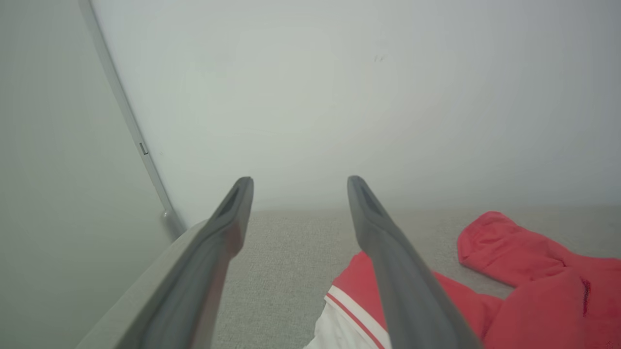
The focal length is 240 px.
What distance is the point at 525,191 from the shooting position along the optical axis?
0.55 metres

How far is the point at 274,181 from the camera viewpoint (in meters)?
0.65

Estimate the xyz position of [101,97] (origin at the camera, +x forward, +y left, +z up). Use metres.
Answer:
(0.538, 0.486, 0.164)

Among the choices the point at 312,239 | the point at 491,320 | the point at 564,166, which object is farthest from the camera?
the point at 564,166

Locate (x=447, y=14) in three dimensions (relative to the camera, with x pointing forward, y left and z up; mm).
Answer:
(433, -258, 286)

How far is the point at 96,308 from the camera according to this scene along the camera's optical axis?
0.53 metres

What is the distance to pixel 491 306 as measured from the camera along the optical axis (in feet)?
0.56

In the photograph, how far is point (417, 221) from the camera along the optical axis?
0.36 m

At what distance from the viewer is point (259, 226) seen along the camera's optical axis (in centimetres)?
42.7

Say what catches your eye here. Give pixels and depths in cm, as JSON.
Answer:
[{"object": "thin grey strip", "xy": [124, 111], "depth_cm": 59.9}]

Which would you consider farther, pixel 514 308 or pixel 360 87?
pixel 360 87

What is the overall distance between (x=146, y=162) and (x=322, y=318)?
668mm

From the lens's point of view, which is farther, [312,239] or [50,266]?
[50,266]

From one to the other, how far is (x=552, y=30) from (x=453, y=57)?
0.591 feet

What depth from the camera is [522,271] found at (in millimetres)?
244

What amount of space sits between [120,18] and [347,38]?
519 millimetres

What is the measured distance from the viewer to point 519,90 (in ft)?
1.52

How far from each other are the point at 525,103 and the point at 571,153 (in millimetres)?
169
